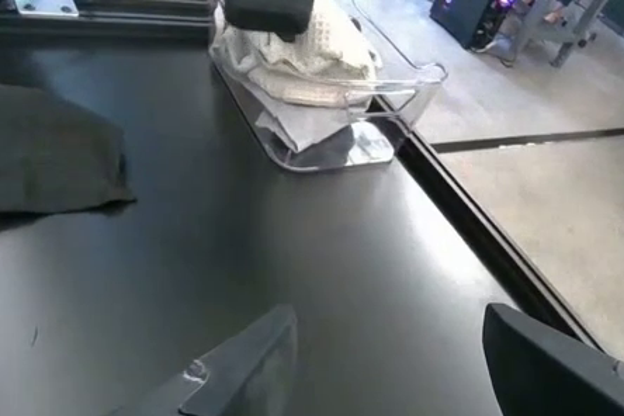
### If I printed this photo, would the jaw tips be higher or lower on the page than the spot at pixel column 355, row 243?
lower

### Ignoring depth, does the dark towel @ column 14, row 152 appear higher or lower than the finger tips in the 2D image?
higher

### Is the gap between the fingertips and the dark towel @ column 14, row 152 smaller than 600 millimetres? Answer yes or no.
yes

